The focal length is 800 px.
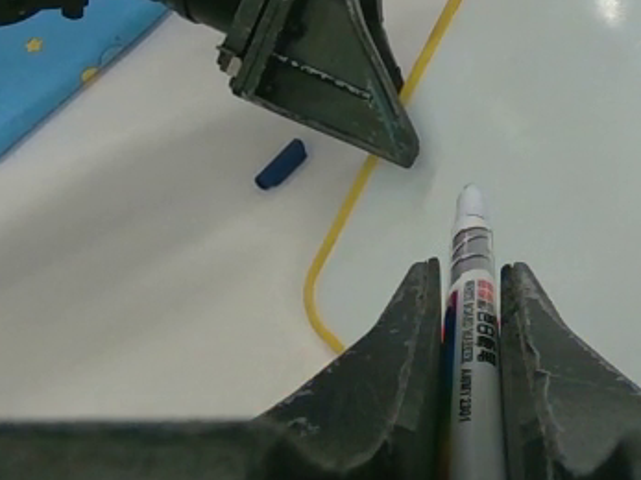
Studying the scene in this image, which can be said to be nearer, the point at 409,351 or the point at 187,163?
the point at 409,351

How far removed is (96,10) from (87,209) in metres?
0.179

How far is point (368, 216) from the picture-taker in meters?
0.408

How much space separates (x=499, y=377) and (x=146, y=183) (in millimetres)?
443

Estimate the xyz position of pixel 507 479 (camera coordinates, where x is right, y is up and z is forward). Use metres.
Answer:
(0.022, -0.028, 0.094)

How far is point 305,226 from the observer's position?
50.7cm

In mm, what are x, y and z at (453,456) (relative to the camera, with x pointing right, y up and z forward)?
(16, -26, 98)

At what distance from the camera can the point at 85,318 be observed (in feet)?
1.557

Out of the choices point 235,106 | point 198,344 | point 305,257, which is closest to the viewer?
point 198,344

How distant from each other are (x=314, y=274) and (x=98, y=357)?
0.123m

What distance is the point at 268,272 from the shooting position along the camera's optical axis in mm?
487

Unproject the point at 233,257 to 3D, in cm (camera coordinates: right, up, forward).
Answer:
(-4.9, -1.0, 49.6)

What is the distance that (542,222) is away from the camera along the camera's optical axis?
1.132 ft

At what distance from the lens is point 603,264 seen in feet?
1.076

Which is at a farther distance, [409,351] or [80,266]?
[80,266]

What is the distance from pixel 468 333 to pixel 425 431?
0.106 ft

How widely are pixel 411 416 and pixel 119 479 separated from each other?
0.162 ft

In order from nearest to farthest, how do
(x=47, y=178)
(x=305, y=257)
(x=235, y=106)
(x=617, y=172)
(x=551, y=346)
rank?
(x=551, y=346) → (x=617, y=172) → (x=305, y=257) → (x=47, y=178) → (x=235, y=106)

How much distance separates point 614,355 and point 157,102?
37.2 centimetres

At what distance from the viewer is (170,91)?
58.4 centimetres

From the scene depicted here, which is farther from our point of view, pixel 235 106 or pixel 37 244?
pixel 235 106

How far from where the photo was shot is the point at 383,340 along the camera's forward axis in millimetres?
105

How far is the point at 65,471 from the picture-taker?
0.037 meters
